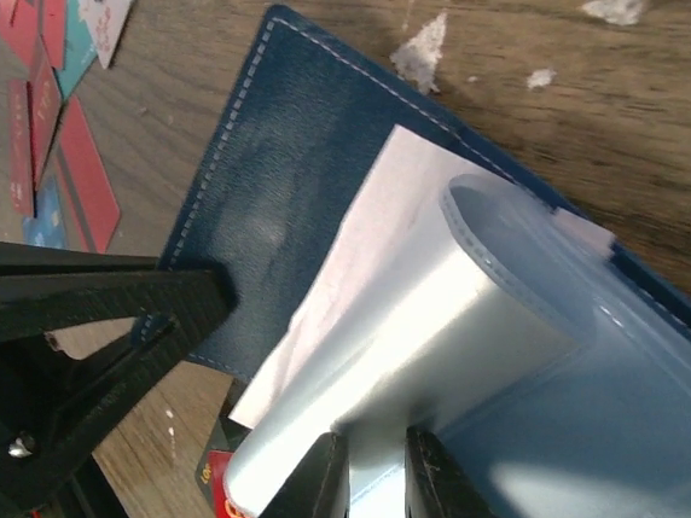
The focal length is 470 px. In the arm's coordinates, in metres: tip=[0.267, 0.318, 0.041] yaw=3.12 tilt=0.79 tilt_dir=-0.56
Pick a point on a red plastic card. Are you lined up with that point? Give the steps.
Red plastic card: pixel (23, 198)
Spot straight below the gripper: (376, 459)
Error right in the picture ~ -0.347 m
Error up in the picture ~ 0.084 m
Picture right, in the arm's axes = (cos(yaw), sin(yaw)) = (cos(3.12), sin(3.12)) = (-1.000, 0.022)
Picture up, in the arm's axes = (-sin(yaw), cos(yaw)) = (-0.022, -1.000)
Move = error right * picture right + error up * picture up = -0.347 * (-1.000, 0.022) + 0.084 * (-0.022, -1.000) = (0.345, -0.092) m
Target = tip + move = (0.267, 0.318) + (0.345, -0.092) = (0.612, 0.226) m
Distance to move = sqrt(0.345**2 + (-0.092)**2) = 0.357 m
Lined up (within 0.02 m)? 0.357 >= 0.02, so no
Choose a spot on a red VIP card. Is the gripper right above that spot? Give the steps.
Red VIP card: pixel (85, 181)
Spot straight below the gripper: (376, 459)
Error right in the picture ~ -0.229 m
Error up in the picture ~ 0.083 m
Picture right, in the arm's axes = (cos(yaw), sin(yaw)) = (cos(3.12), sin(3.12)) = (-1.000, 0.022)
Picture up, in the arm's axes = (-sin(yaw), cos(yaw)) = (-0.022, -1.000)
Move = error right * picture right + error up * picture up = -0.229 * (-1.000, 0.022) + 0.083 * (-0.022, -1.000) = (0.227, -0.088) m
Target = tip + move = (0.267, 0.318) + (0.227, -0.088) = (0.494, 0.230) m
Distance to move = sqrt(0.227**2 + (-0.088)**2) = 0.243 m
Lined up (within 0.02 m)? 0.243 >= 0.02, so no
